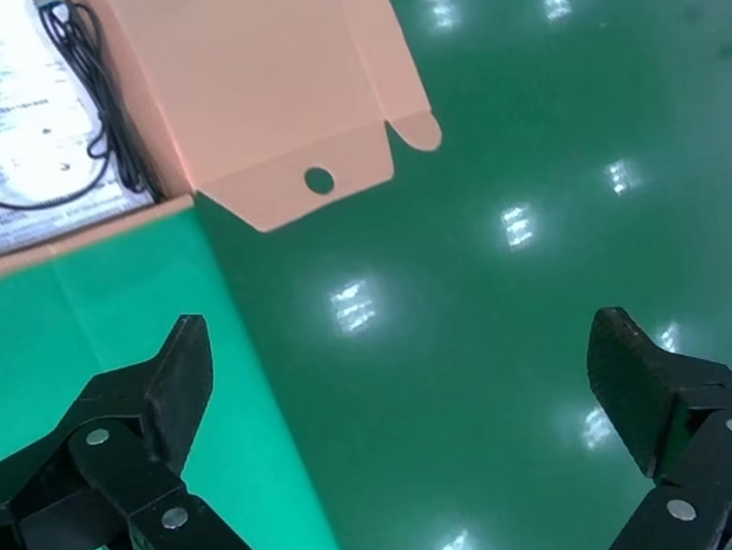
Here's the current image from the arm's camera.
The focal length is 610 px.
Find the distance between the point at column 605, row 175 and the camera. [mm]
Answer: About 800 millimeters
Find the depth of the green floor @ column 545, row 277. [mm]
Answer: About 692 millimeters
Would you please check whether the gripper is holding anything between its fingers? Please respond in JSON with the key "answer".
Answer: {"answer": "no"}
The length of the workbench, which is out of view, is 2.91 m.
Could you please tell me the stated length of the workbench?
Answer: It is 2.91 m.
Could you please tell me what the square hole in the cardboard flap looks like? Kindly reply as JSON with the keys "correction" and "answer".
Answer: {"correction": "The hole is round, not square.", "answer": "It is a round cutout with the green surface showing through it."}
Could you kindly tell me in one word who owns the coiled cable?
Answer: Unknown
How far does the camera sit from the point at column 31, row 2 (mm)?
Answer: About 395 millimeters
